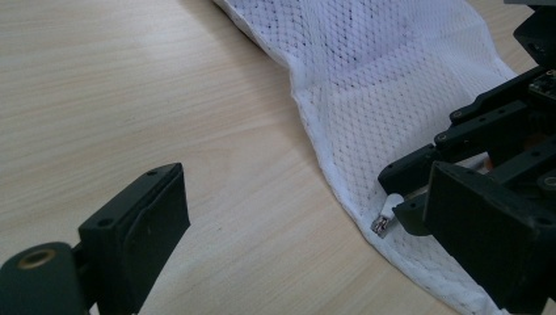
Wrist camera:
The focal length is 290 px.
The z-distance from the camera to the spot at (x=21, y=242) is 0.14 m.
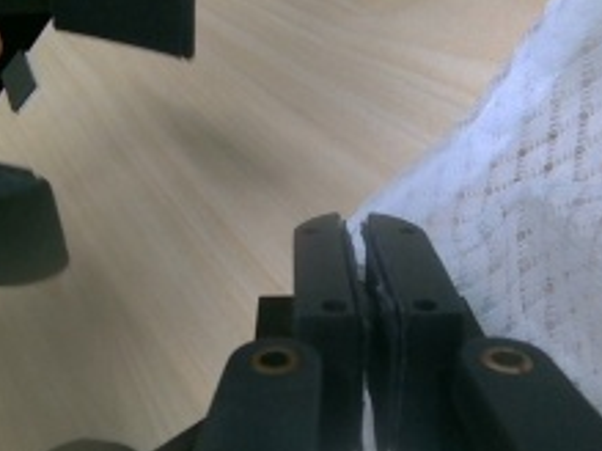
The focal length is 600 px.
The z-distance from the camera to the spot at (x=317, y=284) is 0.08 m.
